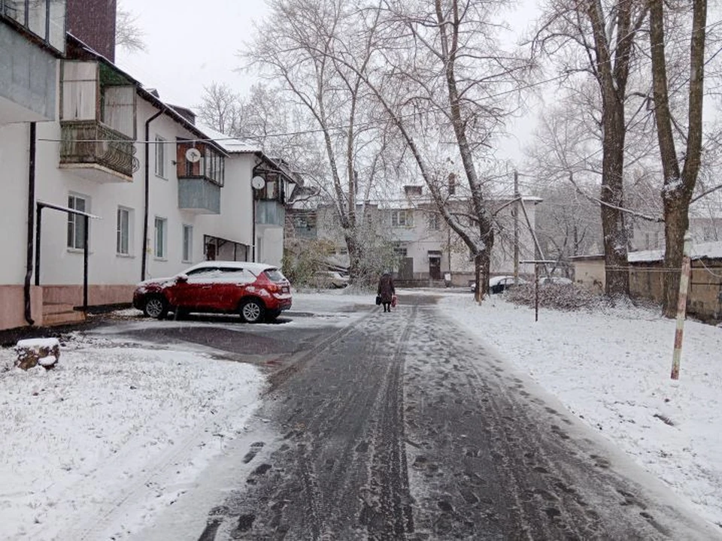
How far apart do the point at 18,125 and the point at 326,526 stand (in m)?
12.3

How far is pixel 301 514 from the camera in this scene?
11.5 feet

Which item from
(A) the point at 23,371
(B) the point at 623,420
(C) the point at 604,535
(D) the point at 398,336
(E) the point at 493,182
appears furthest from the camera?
(E) the point at 493,182

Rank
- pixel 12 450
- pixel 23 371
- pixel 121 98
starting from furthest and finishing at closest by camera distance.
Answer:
pixel 121 98, pixel 23 371, pixel 12 450

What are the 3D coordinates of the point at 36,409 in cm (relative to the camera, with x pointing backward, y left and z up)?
(-530, 298, -128)

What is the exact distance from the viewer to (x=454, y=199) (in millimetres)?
26062

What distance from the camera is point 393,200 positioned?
31297 millimetres

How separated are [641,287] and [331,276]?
697 inches

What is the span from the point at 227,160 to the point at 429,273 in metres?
28.8

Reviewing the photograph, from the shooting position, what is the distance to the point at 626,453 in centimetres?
476

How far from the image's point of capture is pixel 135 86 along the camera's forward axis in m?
16.1

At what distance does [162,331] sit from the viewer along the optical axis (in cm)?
1200

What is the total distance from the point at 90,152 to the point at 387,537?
13.4 metres

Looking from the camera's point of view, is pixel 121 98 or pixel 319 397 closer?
pixel 319 397

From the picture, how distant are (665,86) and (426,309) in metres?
10.7

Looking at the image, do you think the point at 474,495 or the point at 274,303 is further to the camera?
the point at 274,303

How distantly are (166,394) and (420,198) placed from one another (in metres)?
22.9

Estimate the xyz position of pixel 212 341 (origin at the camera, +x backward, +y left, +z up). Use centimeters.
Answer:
(-1083, 278, -133)

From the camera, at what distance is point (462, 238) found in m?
25.0

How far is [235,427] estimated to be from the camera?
5273 mm

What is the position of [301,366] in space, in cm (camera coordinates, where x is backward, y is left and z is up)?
(-862, 88, -143)

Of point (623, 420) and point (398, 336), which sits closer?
point (623, 420)

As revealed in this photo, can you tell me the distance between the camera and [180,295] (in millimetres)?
14734
